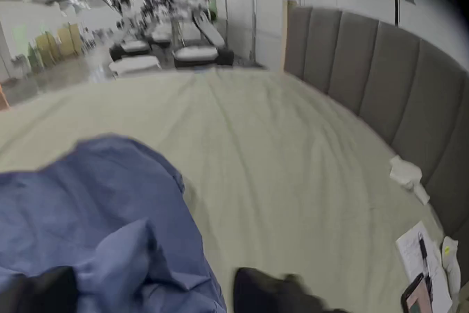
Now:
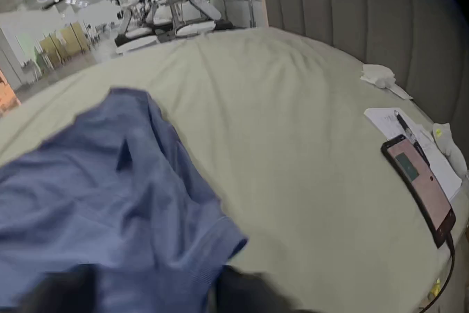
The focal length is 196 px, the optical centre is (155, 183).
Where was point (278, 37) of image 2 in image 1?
[301, 92]
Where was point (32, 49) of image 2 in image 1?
[26, 43]
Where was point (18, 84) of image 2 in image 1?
[6, 78]
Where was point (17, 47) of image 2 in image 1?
[11, 39]
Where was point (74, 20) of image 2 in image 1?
[73, 21]
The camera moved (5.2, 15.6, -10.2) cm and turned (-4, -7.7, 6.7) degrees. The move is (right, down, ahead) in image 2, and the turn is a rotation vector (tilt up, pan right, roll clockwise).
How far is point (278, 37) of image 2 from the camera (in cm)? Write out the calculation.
Same point in image 1: (301, 92)
Lens distortion: too large to triangulate
Depth: about 52.5 cm
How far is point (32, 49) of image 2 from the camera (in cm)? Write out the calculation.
Same point in image 1: (26, 43)
Lens distortion: too large to triangulate
Depth: about 520.8 cm
